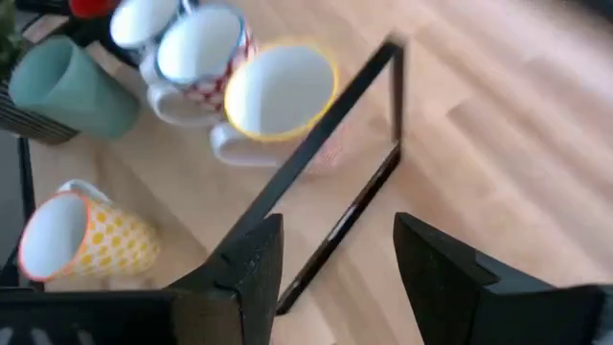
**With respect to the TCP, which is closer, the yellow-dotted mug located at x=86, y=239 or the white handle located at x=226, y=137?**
I'd say the white handle.

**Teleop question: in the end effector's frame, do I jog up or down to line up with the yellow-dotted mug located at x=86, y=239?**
Move down.

